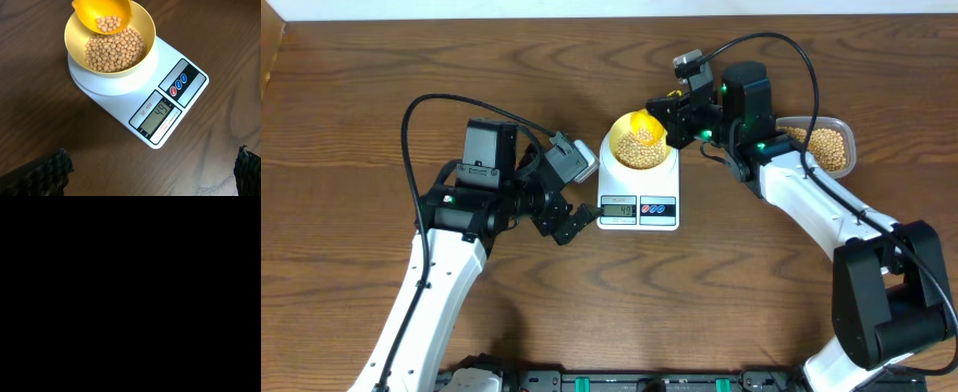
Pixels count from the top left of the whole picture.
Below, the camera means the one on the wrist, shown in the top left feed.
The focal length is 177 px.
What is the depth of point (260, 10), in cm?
36.6
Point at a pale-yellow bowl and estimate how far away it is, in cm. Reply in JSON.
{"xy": [145, 33], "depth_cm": 26.4}
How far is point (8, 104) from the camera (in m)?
0.282
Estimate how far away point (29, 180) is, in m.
0.068
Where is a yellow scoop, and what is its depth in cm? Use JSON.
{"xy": [101, 13], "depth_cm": 25.8}
